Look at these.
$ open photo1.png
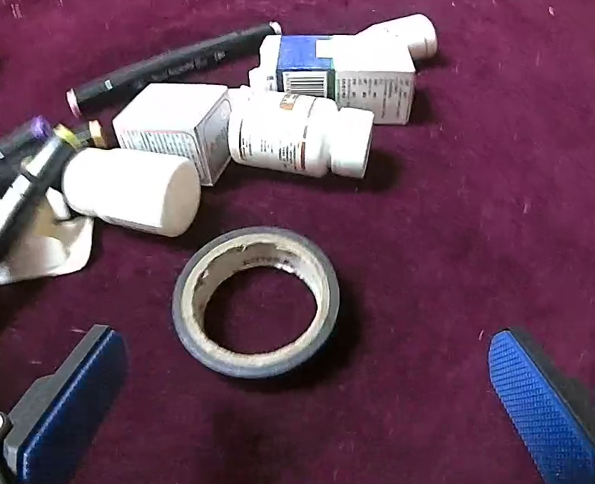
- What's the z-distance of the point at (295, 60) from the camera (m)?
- ~0.20 m
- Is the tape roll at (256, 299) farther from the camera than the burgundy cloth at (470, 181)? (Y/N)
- N
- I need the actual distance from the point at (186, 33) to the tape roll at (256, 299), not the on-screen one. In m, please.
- ~0.23 m
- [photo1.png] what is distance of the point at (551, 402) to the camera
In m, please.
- ~0.08 m
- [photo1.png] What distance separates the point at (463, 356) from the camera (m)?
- ~0.15 m
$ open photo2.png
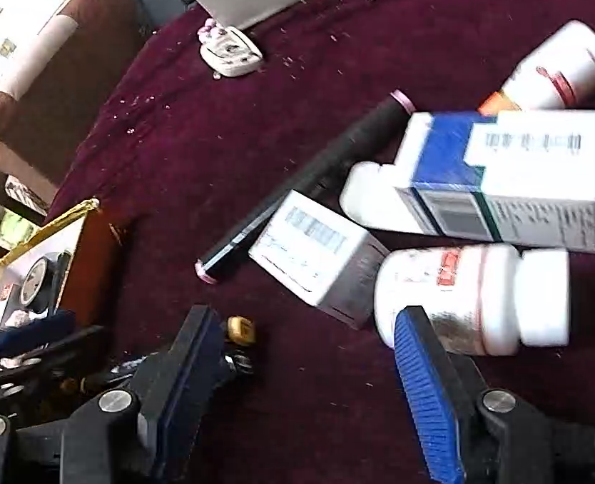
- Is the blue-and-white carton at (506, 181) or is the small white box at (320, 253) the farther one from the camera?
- the small white box
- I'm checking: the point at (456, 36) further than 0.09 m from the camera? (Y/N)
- Y
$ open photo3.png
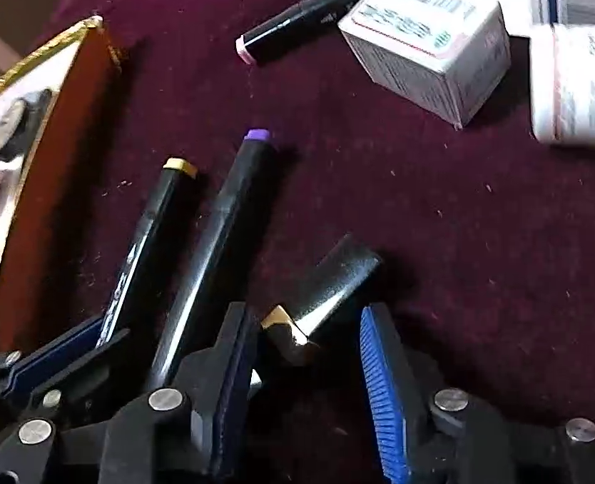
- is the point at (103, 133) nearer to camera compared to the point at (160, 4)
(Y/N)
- Y
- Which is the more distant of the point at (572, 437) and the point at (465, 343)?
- the point at (465, 343)
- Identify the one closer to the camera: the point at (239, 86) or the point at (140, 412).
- the point at (140, 412)
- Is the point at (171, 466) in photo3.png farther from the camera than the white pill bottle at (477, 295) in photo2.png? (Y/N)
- N
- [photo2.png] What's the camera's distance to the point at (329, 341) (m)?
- ~0.18 m
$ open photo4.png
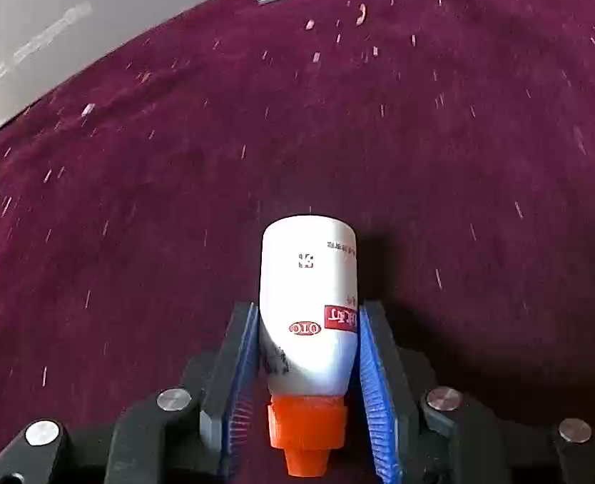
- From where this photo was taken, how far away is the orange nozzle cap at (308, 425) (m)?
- ~0.10 m
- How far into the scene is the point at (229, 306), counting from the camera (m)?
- ~0.15 m
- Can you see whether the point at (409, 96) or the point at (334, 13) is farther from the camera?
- the point at (334, 13)
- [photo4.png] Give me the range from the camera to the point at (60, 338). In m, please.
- ~0.18 m
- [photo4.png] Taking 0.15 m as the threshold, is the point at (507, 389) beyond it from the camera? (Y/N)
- N
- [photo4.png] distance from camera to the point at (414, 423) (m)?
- ~0.08 m
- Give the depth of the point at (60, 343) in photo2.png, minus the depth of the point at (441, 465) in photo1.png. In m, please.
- 0.06 m
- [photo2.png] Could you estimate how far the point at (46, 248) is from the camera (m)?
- ~0.39 m
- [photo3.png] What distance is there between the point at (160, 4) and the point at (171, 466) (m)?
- ~0.33 m
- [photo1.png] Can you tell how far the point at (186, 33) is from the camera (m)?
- ~0.30 m
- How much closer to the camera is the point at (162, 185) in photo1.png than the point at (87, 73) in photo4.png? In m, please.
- 0.10 m
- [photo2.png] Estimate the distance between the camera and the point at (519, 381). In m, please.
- ~0.13 m
